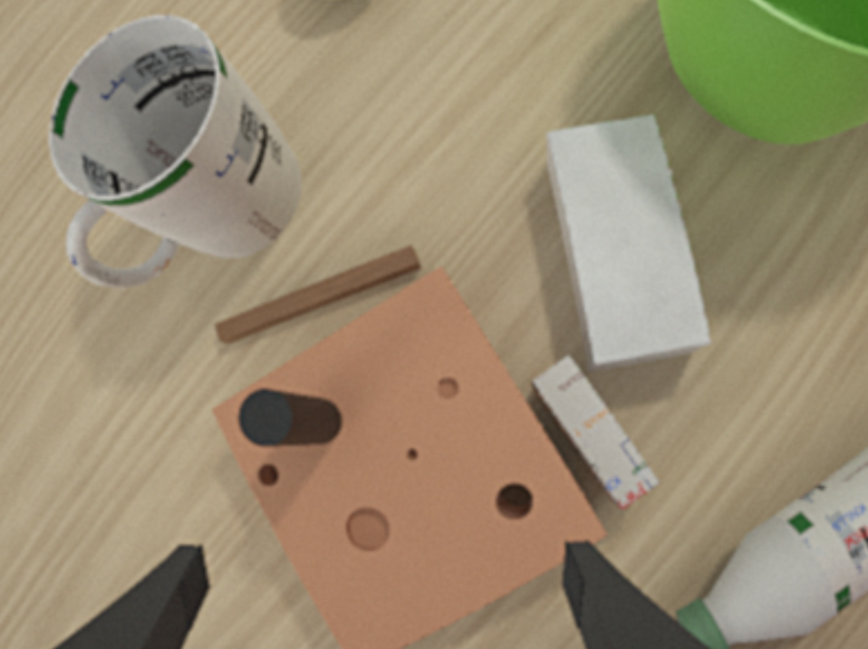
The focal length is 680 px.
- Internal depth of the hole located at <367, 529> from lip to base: 0.7 cm
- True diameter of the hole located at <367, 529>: 2.0 cm
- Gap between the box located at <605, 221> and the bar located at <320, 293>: 7.4 cm
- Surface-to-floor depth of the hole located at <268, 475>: 1.5 cm
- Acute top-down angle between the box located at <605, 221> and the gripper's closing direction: 83 degrees
